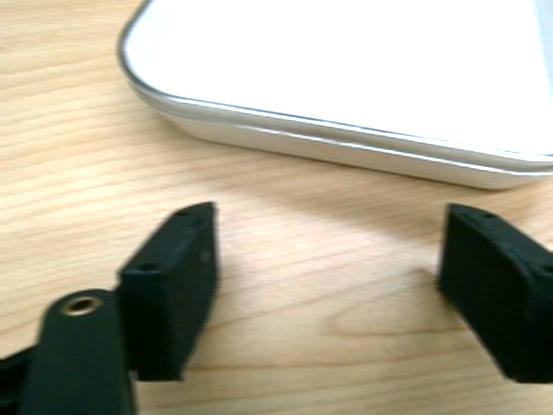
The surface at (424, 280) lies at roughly 4.1 inches from the camera.
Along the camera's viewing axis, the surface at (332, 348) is 3.8 inches out.
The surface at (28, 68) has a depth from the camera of 6.2 inches.
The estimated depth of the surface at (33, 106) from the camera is 5.7 inches.
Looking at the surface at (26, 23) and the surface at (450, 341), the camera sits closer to the surface at (450, 341).
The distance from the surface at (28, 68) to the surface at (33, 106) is 0.9 inches.
